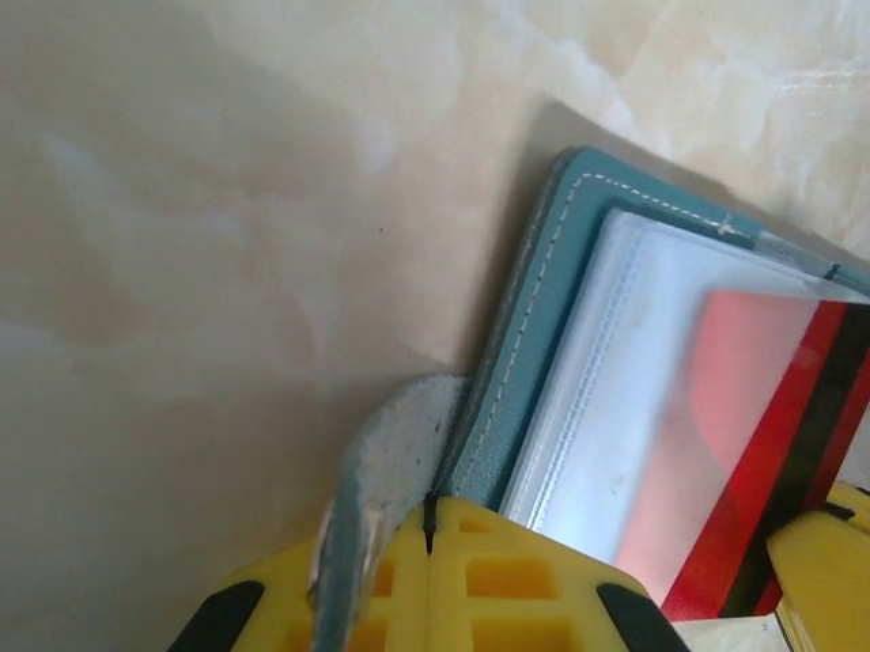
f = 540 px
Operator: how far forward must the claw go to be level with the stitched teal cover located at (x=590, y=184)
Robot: about 1.3 cm
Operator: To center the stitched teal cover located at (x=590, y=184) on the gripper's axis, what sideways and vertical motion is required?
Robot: right 2.4 cm / up 5.6 cm
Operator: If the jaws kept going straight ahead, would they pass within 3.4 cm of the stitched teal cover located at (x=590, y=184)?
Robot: no
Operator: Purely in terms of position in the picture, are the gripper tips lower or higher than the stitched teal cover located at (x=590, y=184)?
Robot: lower
